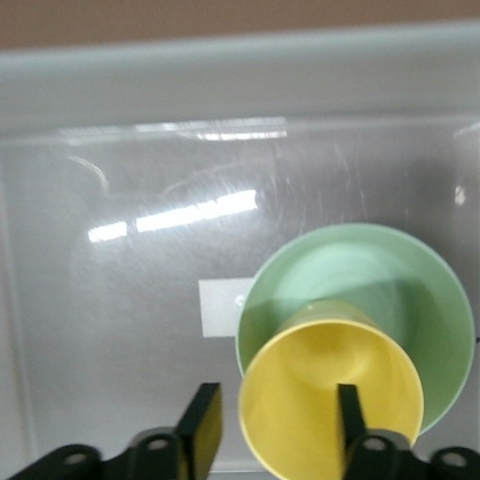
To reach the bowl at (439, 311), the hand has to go right.
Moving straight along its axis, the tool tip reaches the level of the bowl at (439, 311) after 3.2 in.
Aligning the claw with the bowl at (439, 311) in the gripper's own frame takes 3.3 in right and 1.0 in up.
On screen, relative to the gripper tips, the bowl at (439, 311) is higher.
